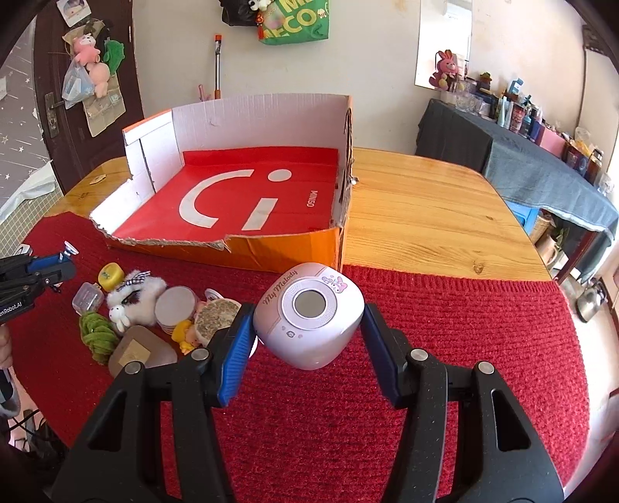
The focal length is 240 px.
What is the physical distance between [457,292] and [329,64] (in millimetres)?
1240

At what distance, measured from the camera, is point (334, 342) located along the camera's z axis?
3.67 inches

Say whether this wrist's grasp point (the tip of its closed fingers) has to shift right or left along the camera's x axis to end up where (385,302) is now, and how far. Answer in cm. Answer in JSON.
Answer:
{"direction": "right", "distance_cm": 5.7}

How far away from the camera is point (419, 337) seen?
0.483 ft

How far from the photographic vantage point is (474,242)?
0.746 ft

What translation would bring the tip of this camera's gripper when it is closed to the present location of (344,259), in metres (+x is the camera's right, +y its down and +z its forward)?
(0.032, -0.025, 0.081)

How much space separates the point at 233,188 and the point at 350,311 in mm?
249

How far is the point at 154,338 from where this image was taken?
129mm

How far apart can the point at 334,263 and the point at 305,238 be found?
3.5 cm

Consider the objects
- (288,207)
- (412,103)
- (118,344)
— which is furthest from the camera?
(412,103)

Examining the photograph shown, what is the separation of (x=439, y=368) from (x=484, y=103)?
132.3cm

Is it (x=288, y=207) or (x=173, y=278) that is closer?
(x=173, y=278)

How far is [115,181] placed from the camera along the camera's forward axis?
1.206ft

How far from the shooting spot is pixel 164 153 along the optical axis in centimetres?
30.1

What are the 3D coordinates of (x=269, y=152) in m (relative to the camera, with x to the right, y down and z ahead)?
(-0.055, -0.137, 0.325)

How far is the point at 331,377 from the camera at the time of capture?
0.132 m

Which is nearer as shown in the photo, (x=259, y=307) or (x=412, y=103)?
(x=259, y=307)

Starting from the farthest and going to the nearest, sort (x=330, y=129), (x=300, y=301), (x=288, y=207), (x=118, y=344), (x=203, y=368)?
(x=330, y=129) → (x=288, y=207) → (x=118, y=344) → (x=300, y=301) → (x=203, y=368)

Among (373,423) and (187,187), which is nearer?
(373,423)

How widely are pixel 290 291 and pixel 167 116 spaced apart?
0.353 meters

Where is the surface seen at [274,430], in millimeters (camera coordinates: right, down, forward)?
(-19, 106, 107)

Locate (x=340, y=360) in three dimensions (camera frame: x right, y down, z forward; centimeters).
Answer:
(2.1, 7.3, 14.0)

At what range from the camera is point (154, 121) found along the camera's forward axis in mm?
258

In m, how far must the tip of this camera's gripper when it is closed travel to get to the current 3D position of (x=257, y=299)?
0.058

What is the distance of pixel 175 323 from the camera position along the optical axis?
0.145 m

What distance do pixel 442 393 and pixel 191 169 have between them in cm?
40.7

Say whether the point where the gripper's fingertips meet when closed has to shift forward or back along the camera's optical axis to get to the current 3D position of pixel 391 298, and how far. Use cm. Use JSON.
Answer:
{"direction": "forward", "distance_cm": 4.4}
